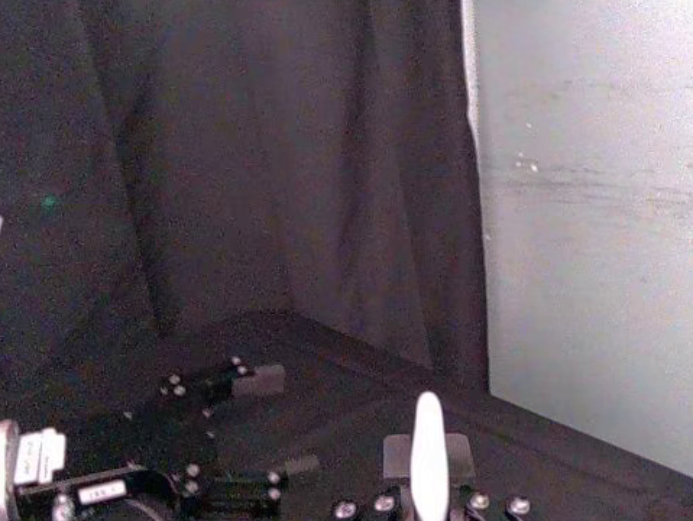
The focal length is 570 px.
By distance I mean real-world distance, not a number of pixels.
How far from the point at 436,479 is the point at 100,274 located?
26.75 inches

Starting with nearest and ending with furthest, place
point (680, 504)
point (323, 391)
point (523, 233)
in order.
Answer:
1. point (680, 504)
2. point (323, 391)
3. point (523, 233)

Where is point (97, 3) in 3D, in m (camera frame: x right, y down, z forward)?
(-0.282, -0.293, 0.654)

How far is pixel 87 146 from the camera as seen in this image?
0.684 meters

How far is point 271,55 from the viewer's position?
0.756 m

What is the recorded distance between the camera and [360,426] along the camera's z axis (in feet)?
1.739

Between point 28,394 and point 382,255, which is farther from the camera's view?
point 382,255

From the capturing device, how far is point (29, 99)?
644mm

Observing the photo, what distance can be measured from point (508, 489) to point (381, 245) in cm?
51.0

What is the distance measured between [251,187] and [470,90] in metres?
0.354

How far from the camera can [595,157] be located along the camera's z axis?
2.357ft

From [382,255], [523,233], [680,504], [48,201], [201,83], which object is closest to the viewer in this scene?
[680,504]

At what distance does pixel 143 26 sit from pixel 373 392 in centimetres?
50.3

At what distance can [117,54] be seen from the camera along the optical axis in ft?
2.217

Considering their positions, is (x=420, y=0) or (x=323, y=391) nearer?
(x=323, y=391)

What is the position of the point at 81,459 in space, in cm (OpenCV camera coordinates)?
(-13.7, 10.3, 30.9)

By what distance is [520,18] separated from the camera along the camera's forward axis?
2.464 ft

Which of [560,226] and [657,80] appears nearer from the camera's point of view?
[657,80]

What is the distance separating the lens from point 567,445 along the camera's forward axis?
45.4 centimetres

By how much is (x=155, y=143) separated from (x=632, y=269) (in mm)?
633

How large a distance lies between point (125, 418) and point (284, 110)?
1.774ft

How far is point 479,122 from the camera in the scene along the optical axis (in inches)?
33.48

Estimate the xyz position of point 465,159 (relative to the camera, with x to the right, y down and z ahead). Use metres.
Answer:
(0.178, -0.151, 0.837)
